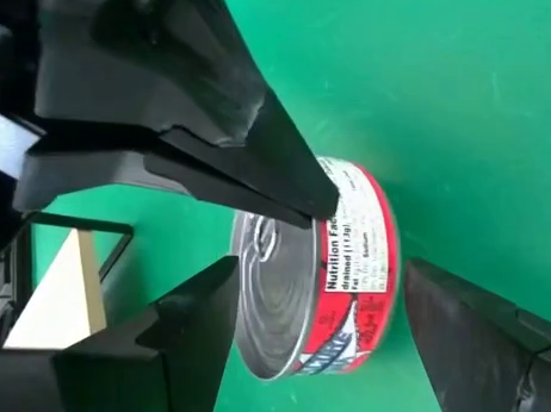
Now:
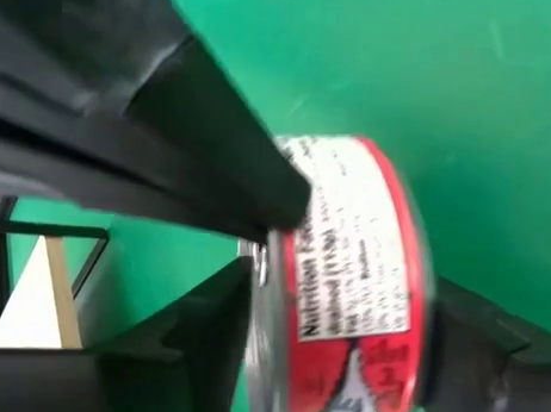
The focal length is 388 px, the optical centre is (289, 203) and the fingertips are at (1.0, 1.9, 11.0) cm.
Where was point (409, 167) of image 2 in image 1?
[412, 183]
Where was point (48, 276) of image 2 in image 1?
[78, 262]
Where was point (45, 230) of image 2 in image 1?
[76, 223]
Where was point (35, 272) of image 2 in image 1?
[67, 257]
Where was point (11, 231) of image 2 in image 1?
[39, 222]
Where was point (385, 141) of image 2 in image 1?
[395, 161]
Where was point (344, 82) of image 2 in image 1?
[363, 112]
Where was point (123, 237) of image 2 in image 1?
[146, 234]
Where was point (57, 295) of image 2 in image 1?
[86, 280]
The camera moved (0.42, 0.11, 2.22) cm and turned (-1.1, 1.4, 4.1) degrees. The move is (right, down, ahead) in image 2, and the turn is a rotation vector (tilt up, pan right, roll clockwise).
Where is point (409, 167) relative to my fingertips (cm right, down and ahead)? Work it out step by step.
Match in image 1: (412, 183)
Lens distortion: small
With the camera's turn undone = (412, 183) rotated by (1.1, -1.4, -4.1) degrees = (400, 167)
Disparity in x = 400 - 409 = -9 px, too small to triangulate
Estimated depth ≈ 13.8 cm
Right of the camera = (x - centre x) × depth / focal length = (409 - 289) × 13.8 / 388 = 4.3 cm
Down from the camera = (y - centre y) × depth / focal length = (167 - 203) × 13.8 / 388 = -1.3 cm
Offset = (right, down, depth) - fingertips = (4.3, -1.3, 13.8) - (1.0, 1.9, 11.0) = (3.3, -3.2, 2.8) cm
Is that point where the fingertips would close? no
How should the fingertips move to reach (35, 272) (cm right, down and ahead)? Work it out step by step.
Match in image 1: (67, 257)
Lens distortion: small, but the shift is too small to rely on once the turn is undone
Estimated depth ≈ 27.1 cm
Right of the camera ≈ -18.0 cm
Down from the camera ≈ 4.9 cm
Offset = (right, down, depth) - fingertips = (-18.0, 4.9, 27.1) - (1.0, 1.9, 11.0) = (-19.0, 3.0, 16.1) cm
Is that point where the fingertips would close? no
